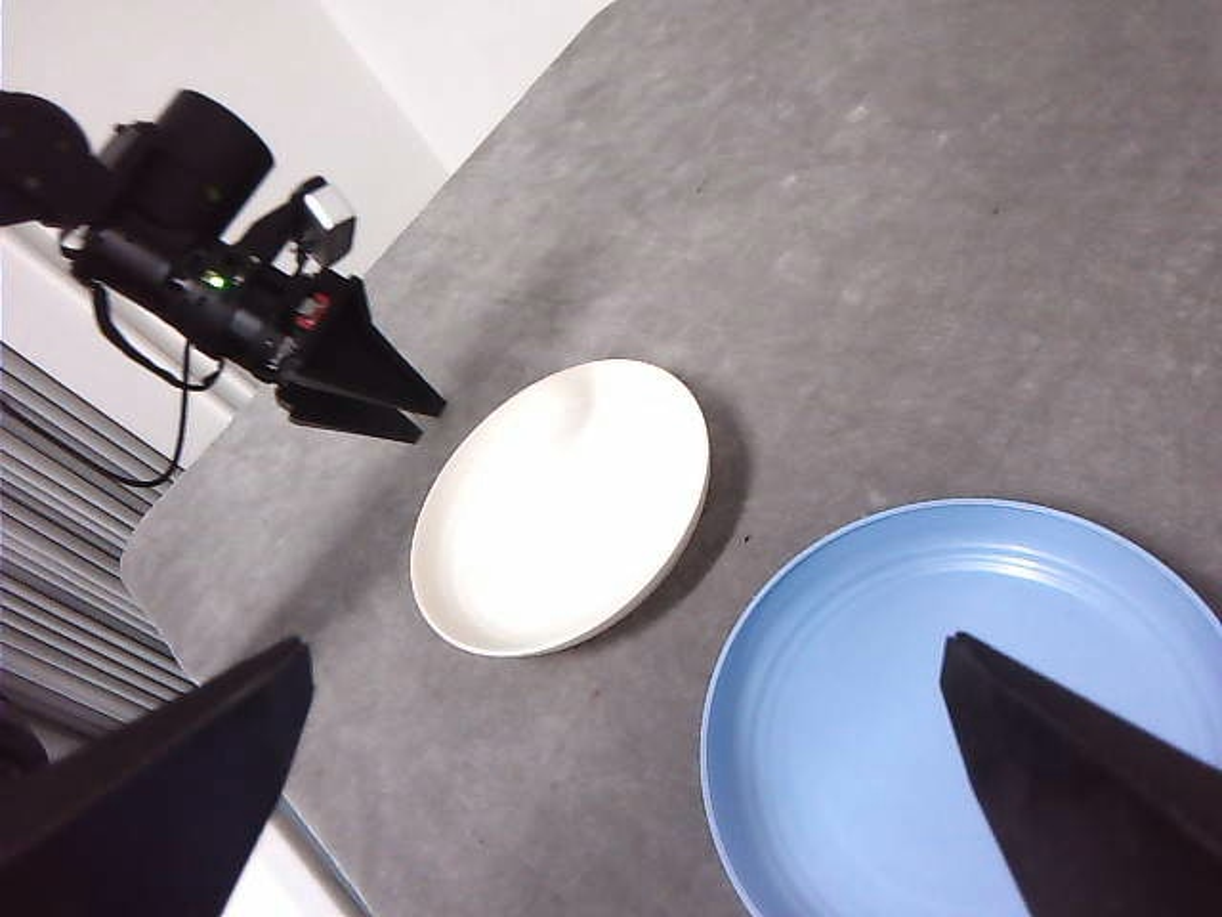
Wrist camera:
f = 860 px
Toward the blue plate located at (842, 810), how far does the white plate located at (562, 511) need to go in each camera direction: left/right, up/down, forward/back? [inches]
4.9 in right; 4.3 in down; 6.5 in back
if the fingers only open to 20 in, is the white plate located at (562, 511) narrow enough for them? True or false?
true
